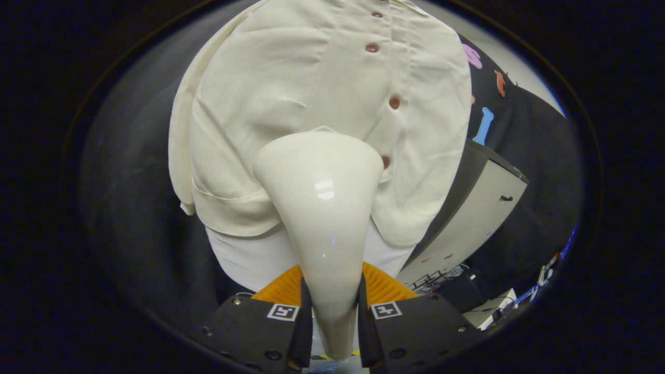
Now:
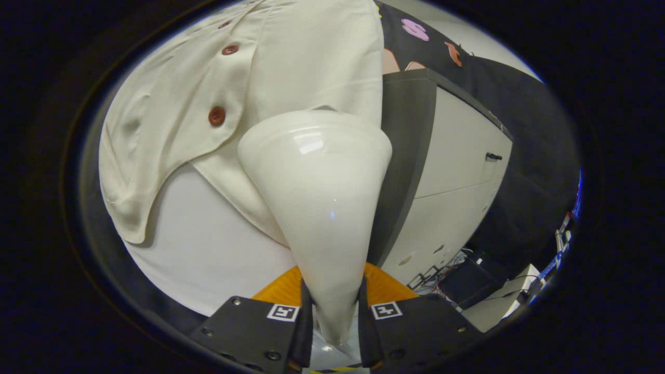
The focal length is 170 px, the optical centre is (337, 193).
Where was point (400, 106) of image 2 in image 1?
[463, 165]
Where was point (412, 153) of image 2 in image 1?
[459, 196]
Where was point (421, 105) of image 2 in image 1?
[475, 170]
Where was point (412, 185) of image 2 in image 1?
[452, 213]
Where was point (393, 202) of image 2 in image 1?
[438, 221]
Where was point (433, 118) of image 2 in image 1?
[478, 179]
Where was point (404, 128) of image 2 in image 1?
[460, 180]
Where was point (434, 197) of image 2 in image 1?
[460, 221]
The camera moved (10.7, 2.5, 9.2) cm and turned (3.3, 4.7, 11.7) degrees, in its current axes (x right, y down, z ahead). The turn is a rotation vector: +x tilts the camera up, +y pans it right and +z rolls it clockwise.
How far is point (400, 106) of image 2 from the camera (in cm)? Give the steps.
Same point in image 1: (463, 165)
Lens distortion: too large to triangulate
Depth by eye ≈ 14.4 cm
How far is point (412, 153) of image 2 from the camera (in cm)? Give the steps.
Same point in image 1: (459, 196)
Lens distortion: too large to triangulate
Depth by eye ≈ 15.6 cm
